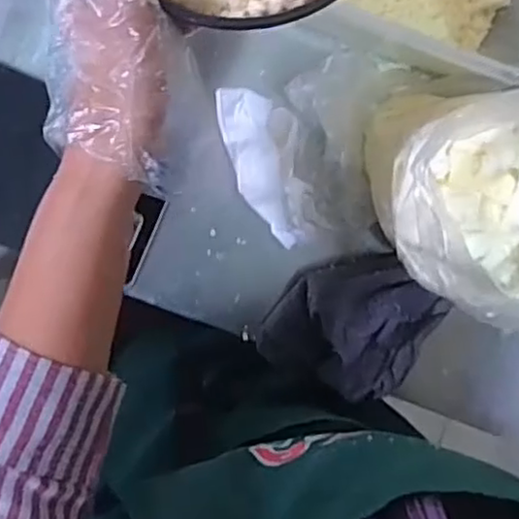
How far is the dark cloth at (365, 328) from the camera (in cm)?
54.3
